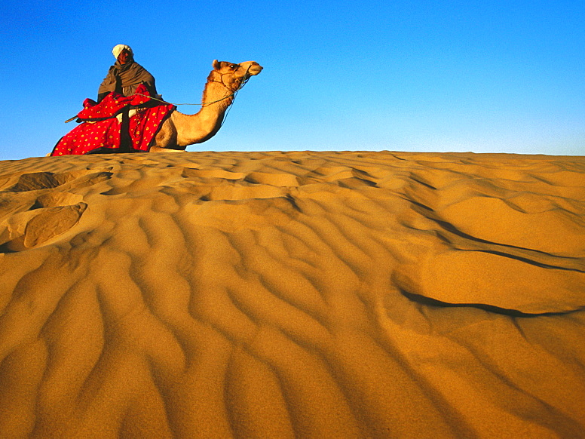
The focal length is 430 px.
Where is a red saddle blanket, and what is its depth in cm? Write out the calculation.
Position in the image: (110, 127)
Opposite edges: (54, 146), (173, 105)
Apparent span = sqrt((173 - 54)^2 + (146 - 105)^2) = 126 px
True span: about 135.0 cm
Distance from the camera = focal length * true span / apparent span = 430 * 135.0 / 126 = 460.7 cm
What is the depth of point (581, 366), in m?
1.311
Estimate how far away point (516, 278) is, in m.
1.538
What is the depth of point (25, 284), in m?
1.647
